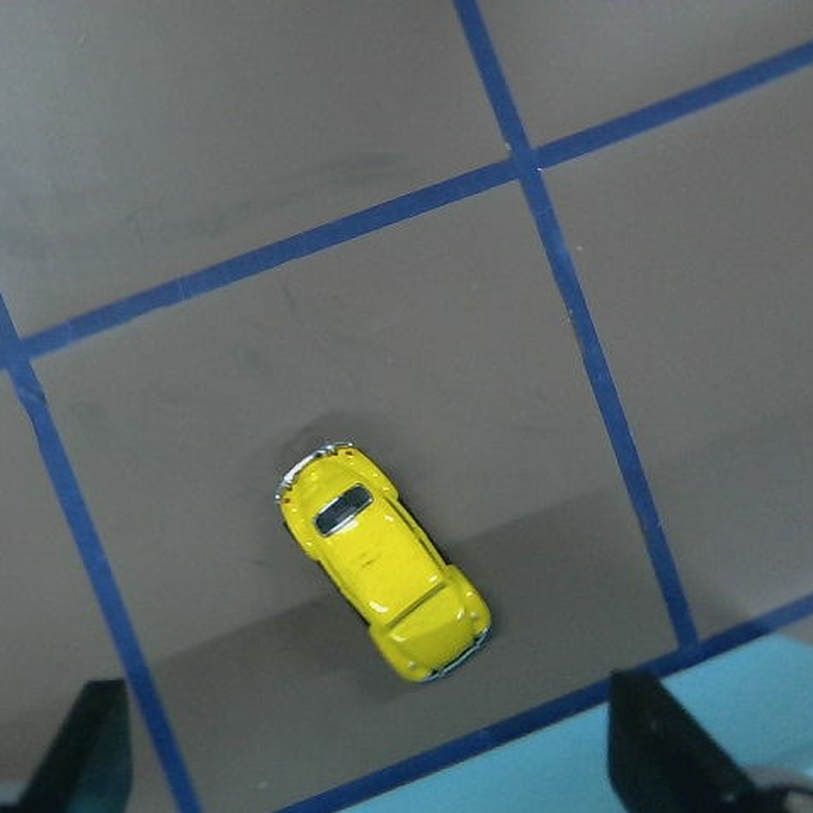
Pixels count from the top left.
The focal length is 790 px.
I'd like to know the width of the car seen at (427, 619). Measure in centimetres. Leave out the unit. 4.3
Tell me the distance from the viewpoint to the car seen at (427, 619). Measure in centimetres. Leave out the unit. 33.0
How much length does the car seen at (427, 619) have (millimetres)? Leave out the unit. 113
